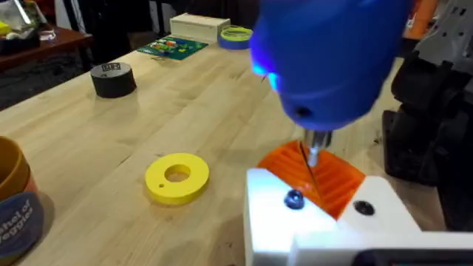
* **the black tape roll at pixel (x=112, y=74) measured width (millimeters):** 83
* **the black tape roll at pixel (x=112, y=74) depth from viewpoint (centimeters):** 59
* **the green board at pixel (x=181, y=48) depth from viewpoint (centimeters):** 86
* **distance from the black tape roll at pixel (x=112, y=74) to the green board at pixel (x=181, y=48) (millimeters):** 313
